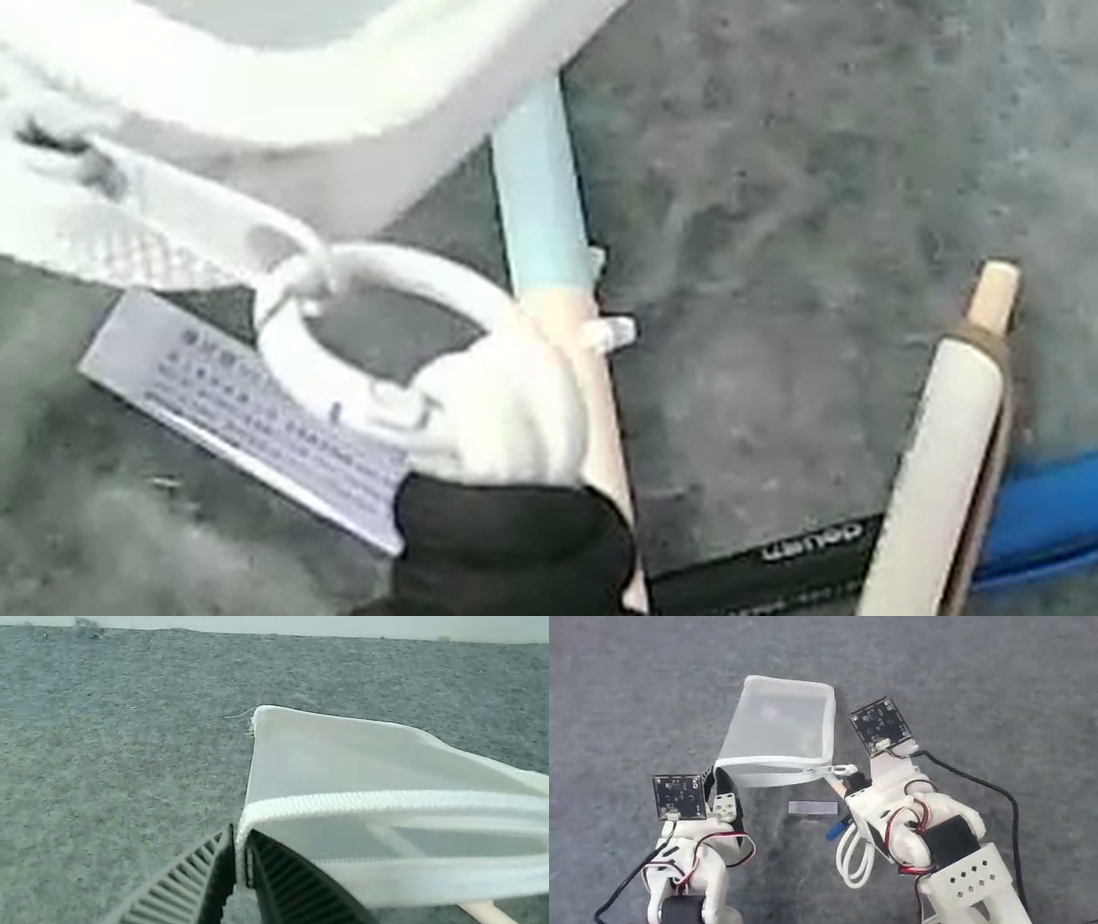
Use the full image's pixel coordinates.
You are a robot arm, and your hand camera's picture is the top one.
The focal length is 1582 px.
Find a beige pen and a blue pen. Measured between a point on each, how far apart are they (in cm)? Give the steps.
Beige pen: at (926, 512), depth ≈ 22.5 cm
Blue pen: at (1079, 512), depth ≈ 23.7 cm
Offset across the image ≈ 2.5 cm
Depth offset = 23.7 − 22.5 = 1.2 cm
Total distance = √(offset across the image² + depth offset²) = √(2.5² + 1.2²) = 2.8 cm
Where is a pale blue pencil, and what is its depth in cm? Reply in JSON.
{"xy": [537, 192], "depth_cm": 24.1}
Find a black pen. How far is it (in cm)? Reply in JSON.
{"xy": [755, 579], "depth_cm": 23.4}
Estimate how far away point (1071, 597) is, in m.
0.242
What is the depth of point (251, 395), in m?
0.231
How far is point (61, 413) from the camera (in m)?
0.245
